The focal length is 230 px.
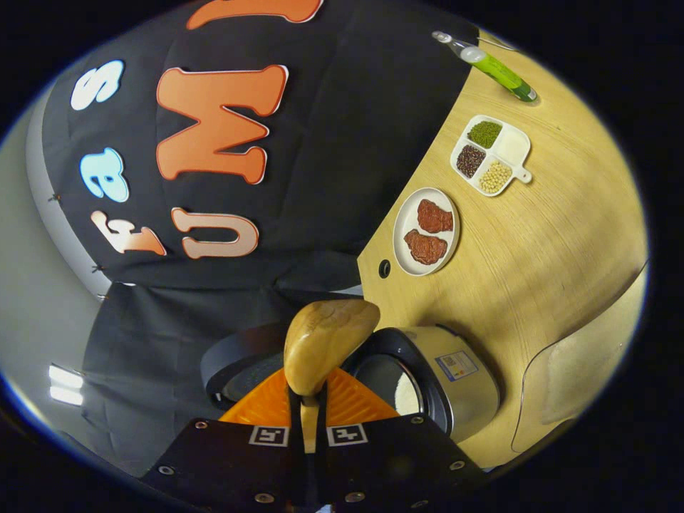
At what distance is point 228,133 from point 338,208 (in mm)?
400

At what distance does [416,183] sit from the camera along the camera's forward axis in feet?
1.891

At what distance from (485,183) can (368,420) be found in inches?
16.68

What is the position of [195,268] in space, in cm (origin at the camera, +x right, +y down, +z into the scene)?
(-62.1, 5.5, 84.2)

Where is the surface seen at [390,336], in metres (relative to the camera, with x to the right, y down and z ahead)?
(0.065, 0.116, 0.278)

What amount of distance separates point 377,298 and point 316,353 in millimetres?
640

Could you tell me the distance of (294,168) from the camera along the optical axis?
0.549 meters

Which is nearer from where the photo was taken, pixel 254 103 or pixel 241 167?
pixel 254 103

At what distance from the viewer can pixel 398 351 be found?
25.9 cm

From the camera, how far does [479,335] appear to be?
1.069 ft

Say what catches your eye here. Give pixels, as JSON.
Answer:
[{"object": "wooden spoon", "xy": [324, 342]}]

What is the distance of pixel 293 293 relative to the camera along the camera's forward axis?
105.3 cm

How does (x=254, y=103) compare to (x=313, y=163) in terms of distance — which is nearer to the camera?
(x=254, y=103)

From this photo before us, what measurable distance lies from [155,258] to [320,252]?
2.364 ft

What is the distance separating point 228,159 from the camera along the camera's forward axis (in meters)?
0.487

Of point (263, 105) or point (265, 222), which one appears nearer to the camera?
point (263, 105)

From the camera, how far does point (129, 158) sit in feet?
1.238

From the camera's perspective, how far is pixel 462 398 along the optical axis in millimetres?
179
